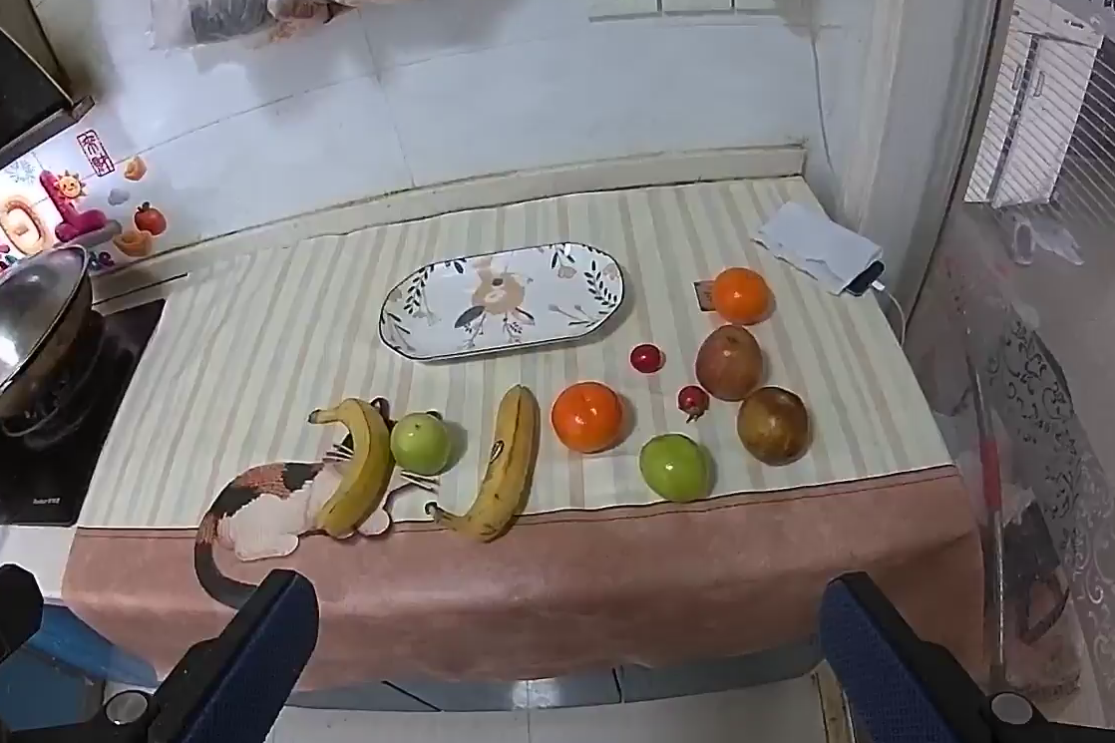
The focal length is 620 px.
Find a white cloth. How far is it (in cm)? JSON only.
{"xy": [795, 234], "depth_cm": 69.5}
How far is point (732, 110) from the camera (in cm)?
73.6
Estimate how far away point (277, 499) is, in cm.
57.7
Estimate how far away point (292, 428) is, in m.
0.634
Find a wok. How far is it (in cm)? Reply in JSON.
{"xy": [41, 283], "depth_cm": 63.3}
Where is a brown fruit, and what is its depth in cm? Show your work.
Position in the image: (728, 365)
Endpoints: (704, 388), (754, 338)
Size in the image = sqrt((754 - 704)**2 + (388 - 338)**2) = 71 px
Real size ~ 6.7 cm
Distance = focal length * real size / size in the image = 620 * 6.7 / 71 = 58.5 cm
